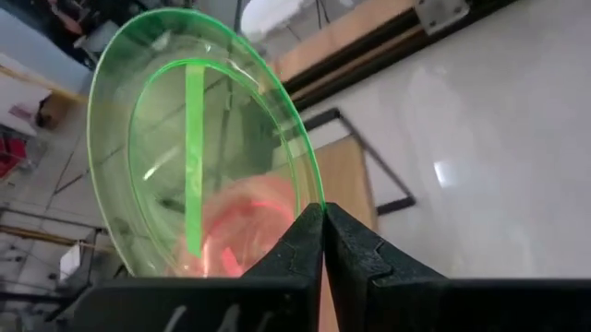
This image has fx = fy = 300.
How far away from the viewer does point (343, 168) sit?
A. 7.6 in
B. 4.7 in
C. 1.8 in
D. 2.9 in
A. 7.6 in
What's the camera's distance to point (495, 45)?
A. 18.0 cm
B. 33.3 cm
B. 33.3 cm
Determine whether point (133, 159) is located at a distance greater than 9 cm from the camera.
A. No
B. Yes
B. Yes
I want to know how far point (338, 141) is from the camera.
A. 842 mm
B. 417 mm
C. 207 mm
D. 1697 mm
C. 207 mm
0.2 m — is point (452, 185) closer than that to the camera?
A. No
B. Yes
A. No
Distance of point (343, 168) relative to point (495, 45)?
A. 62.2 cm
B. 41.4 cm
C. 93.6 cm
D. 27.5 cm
D. 27.5 cm
